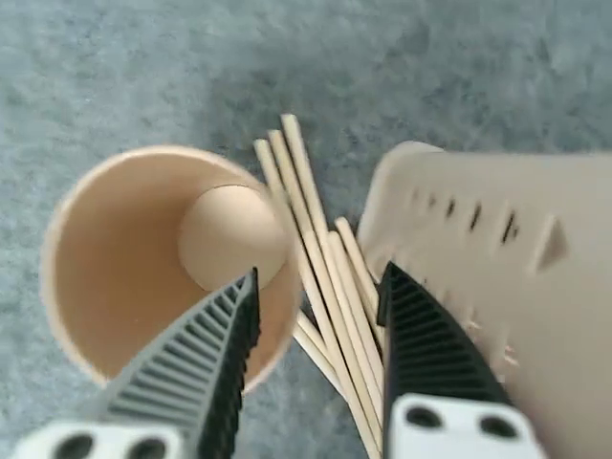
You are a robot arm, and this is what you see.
I want to know how far point 190,32 is from the camera.

21.4cm

What's the 3D distance point 389,48 to point 344,260?

11.0cm

How far does the camera sit from point 125,69?

21.5cm

Tell me the distance between the camera and point 389,48.

21.9cm

Using depth, how far is point 354,157 from point 289,410?

14.0cm

What's the distance from my viewpoint to point 273,258?

22.1cm

how about point 344,260, is it farther than 40cm from the camera

nope

Could you tell me how far apart point 273,258 and point 190,32 really are?

12.0cm

